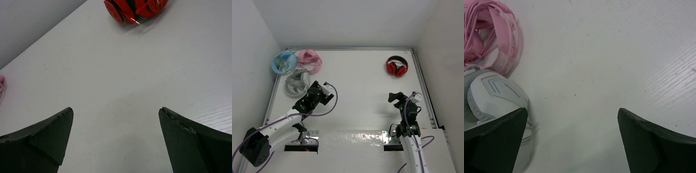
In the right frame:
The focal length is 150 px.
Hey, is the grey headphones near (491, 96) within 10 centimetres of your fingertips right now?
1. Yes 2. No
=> 2
